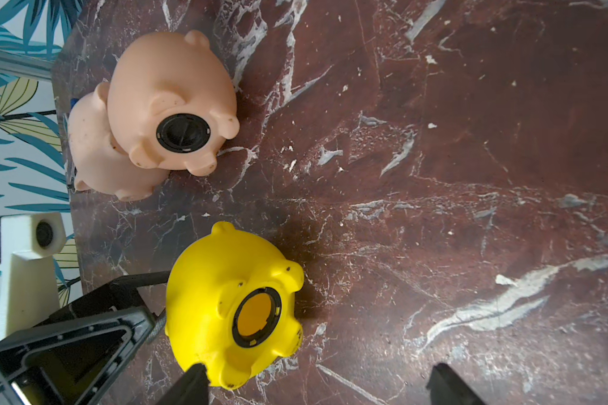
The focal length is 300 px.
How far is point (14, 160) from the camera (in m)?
0.64
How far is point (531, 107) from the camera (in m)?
0.17
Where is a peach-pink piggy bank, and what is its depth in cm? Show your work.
Pixel: (170, 104)
Endpoints: (107, 107), (235, 101)
Size in the image = sqrt((235 - 107)^2 + (107 - 101)^2) = 128 px
True size: about 10.5 cm
Depth = focal length * true size / size in the image = 300 * 10.5 / 128 = 24.6 cm
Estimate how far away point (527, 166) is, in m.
0.17
